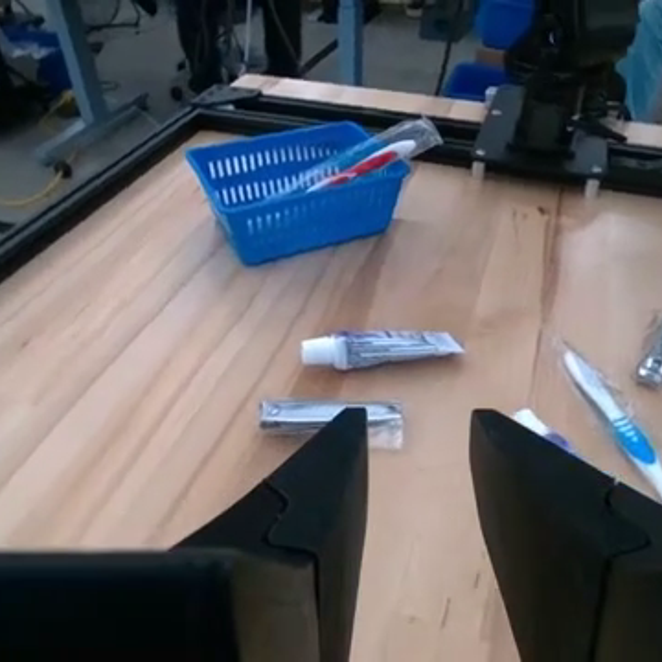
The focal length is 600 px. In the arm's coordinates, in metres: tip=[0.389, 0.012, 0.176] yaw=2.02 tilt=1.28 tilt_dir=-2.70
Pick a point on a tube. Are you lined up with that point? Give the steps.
Tube: at (352, 350)
Spot straight below the gripper: below the picture
Error right in the picture: about -0.015 m
Error up in the picture: about 0.213 m
Picture right, in the arm's axes = (cos(yaw), sin(yaw)) = (cos(2.02), sin(2.02)) = (-0.434, 0.901)
Picture up, in the arm's axes = (-sin(yaw), cos(yaw)) = (-0.901, -0.434)
Move = error right * picture right + error up * picture up = -0.015 * (-0.434, 0.901) + 0.213 * (-0.901, -0.434) = (-0.185, -0.106) m
Goal = tip + move = (0.389, 0.012) + (-0.185, -0.106) = (0.204, -0.094) m
Distance to move = sqrt((-0.185)^2 + (-0.106)^2) = 0.213 m
Lined up (within 0.02 m)? 0.213 >= 0.02, so no
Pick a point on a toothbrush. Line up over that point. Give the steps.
Toothbrush: at (633, 442)
Spot straight below the gripper: below the picture
Error right in the picture: about 0.144 m
Error up in the picture: about 0.154 m
Picture right, in the arm's axes = (cos(yaw), sin(yaw)) = (cos(2.02), sin(2.02)) = (-0.434, 0.901)
Picture up, in the arm's axes = (-sin(yaw), cos(yaw)) = (-0.901, -0.434)
Move = error right * picture right + error up * picture up = 0.144 * (-0.434, 0.901) + 0.154 * (-0.901, -0.434) = (-0.201, 0.063) m
Goal = tip + move = (0.389, 0.012) + (-0.201, 0.063) = (0.188, 0.075) m
Distance to move = sqrt((-0.201)^2 + 0.063^2) = 0.211 m
Lined up before moving (within 0.02 m)? 0.211 >= 0.02, so no
